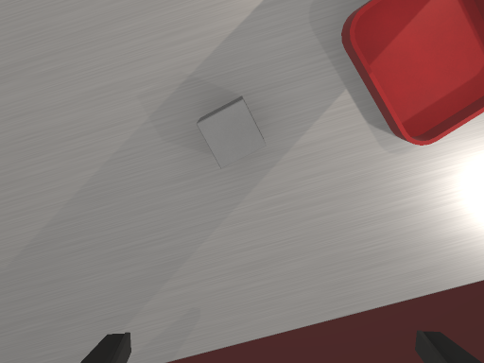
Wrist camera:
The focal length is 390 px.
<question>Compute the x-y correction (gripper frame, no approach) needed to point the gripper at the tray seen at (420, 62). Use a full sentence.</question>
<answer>Relative to where the gripper currently aims, the tray seen at (420, 62) lies 105 mm to the right and 89 mm up.</answer>
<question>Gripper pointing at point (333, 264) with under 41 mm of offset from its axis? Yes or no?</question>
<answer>No.</answer>
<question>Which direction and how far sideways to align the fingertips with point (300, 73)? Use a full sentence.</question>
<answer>The left/right displacement of point (300, 73) relative to the tool tip is 30 mm to the right.</answer>
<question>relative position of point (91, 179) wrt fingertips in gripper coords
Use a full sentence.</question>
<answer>To land the fingertips on point (91, 179), translate the gripper 110 mm to the left, 13 mm up and 165 mm forward.</answer>
